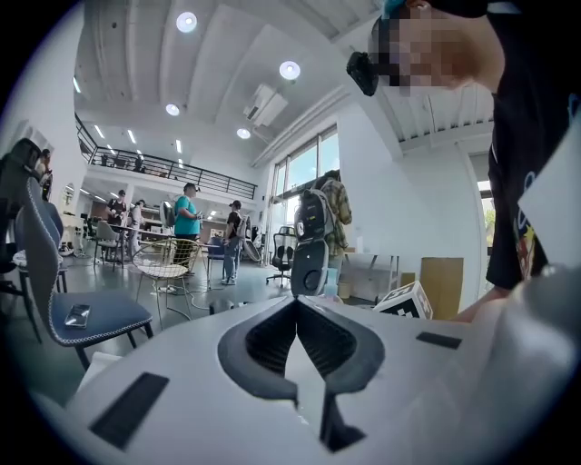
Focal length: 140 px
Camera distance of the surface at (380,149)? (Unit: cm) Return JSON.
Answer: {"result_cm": 207.0}
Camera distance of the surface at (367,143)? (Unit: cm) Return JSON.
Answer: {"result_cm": 228.6}
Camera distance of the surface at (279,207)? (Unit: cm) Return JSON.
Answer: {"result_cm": 459.3}
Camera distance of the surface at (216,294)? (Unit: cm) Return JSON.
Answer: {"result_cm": 160.8}
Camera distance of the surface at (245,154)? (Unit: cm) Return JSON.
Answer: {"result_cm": 574.6}
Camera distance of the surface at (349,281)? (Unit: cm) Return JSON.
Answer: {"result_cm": 215.2}
